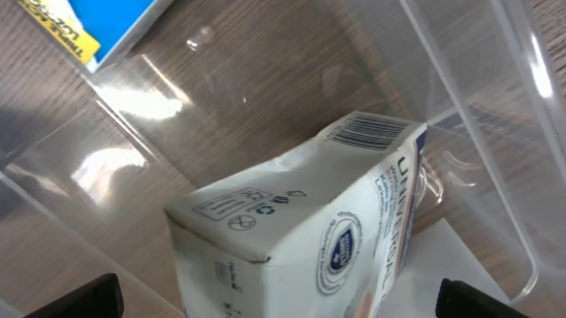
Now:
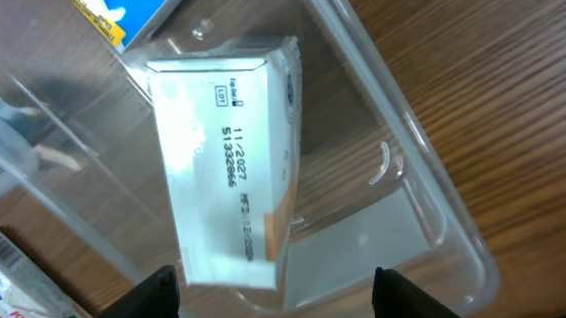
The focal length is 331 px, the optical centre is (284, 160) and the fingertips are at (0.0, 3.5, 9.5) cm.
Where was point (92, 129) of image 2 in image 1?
[54, 169]
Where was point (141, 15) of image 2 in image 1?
[123, 19]
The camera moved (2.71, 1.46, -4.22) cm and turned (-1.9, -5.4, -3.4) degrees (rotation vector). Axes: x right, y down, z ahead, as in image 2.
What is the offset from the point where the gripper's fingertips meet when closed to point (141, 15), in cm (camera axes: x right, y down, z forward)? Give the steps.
Match in image 1: (123, 19)
Lens distortion: small
Corrected for the turn = (123, 19) rotated by (1.9, 5.4, 3.4) degrees = (167, 3)
Shift in x = 167 - 141 = 26 px
Pixels from centre = 167 - 284 = -117 px
Depth = (focal length · move right - pixels from centre · move ahead) / shift = (331 · 2.71 - (-117) · (-4.22)) / 26 = (897.01 - 493.74) / 26 = 403.27 / 26 = 15.5 cm
Right of the camera ≈ -6.8 cm
Down from the camera ≈ -6.9 cm
From the fingertips = (right, down, depth) - fingertips = (-6.8, -6.9, 15.5) - (0.0, 3.5, 9.5) = (-6.8, -10.4, 6.0) cm
Would closing now pinch that exact spot? no
